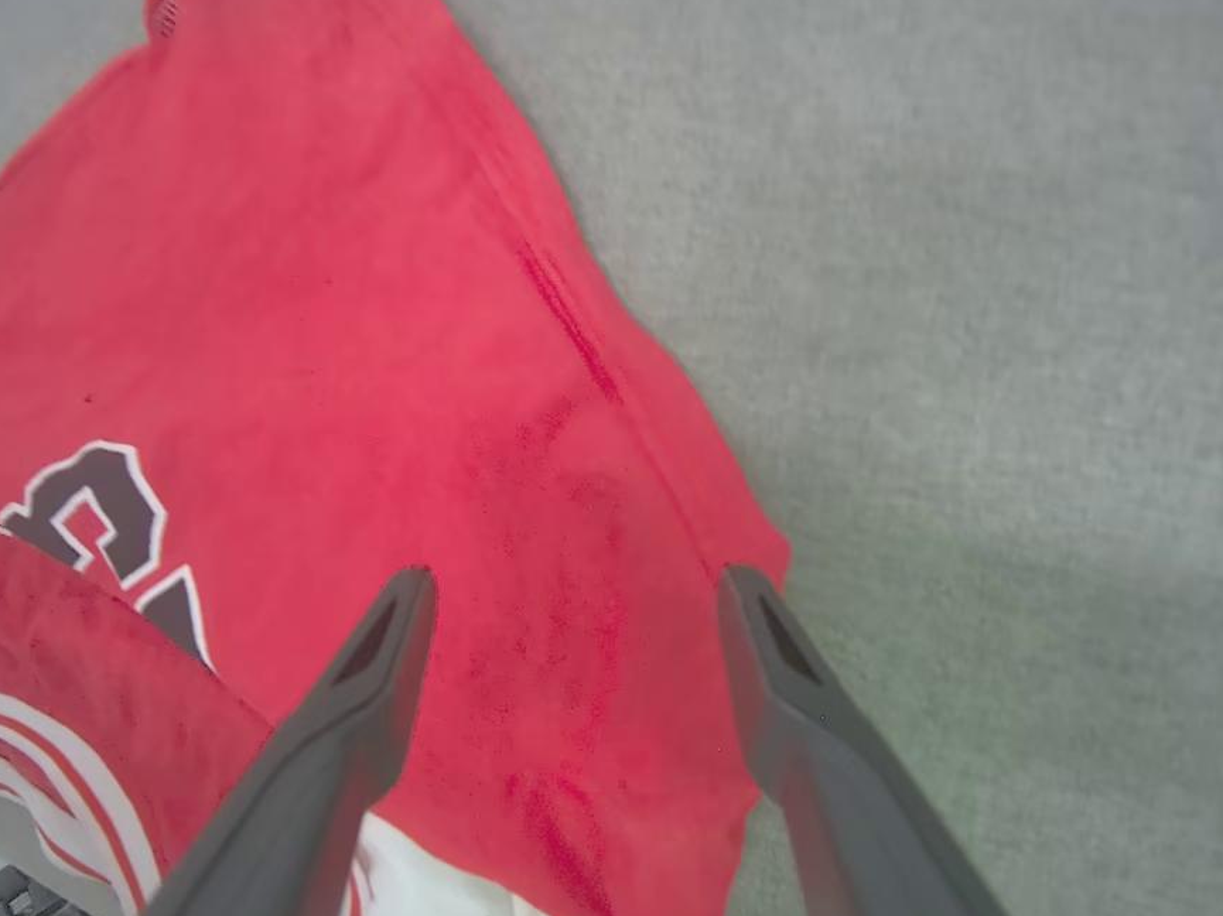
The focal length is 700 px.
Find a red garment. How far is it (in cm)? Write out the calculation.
Position in the image: (260, 356)
Opposite edges: (233, 691), (575, 228)
Size in the image = sqrt((575 - 233)^2 + (691 - 228)^2) = 576 px
Actual size: about 15.5 cm
Distance from the camera = focal length * actual size / size in the image = 700 * 15.5 / 576 = 18.8 cm
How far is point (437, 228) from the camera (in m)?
0.193
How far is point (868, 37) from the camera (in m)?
0.176
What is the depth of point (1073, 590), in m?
0.143
